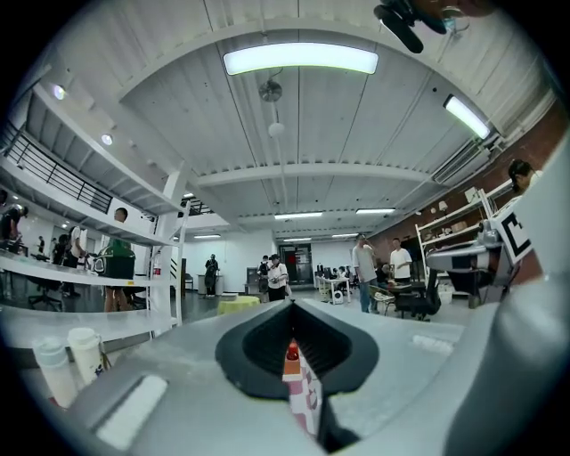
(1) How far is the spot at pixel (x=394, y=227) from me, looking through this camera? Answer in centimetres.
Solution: About 397.8 centimetres from the camera.
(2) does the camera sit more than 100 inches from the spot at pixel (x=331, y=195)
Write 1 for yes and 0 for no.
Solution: 1
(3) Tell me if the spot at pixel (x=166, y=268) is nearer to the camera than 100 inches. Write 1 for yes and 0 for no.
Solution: 1
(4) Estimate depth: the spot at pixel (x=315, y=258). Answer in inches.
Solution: 185.7 inches or so.
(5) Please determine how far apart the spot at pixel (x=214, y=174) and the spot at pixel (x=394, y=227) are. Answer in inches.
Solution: That's roughly 213.3 inches.
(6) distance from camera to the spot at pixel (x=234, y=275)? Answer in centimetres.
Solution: About 424.6 centimetres.
